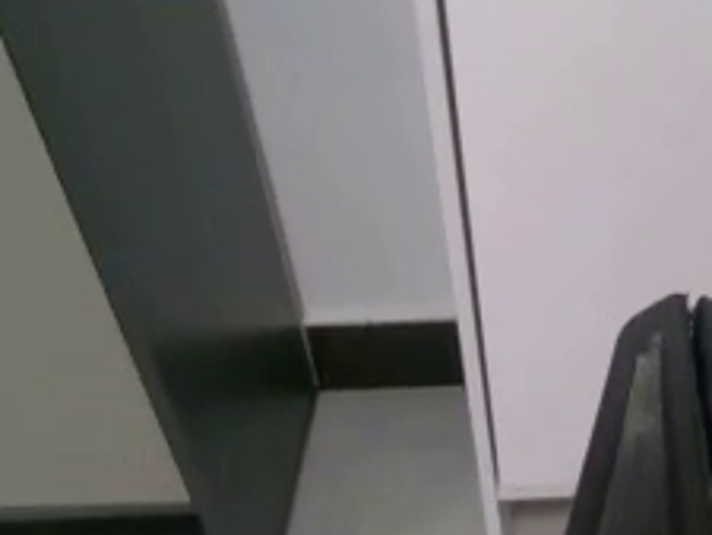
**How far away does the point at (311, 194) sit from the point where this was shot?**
97.0 centimetres

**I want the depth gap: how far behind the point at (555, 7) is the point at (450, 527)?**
37.5 centimetres

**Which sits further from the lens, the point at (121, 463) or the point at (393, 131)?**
the point at (393, 131)

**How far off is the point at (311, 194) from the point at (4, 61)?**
41.2 centimetres

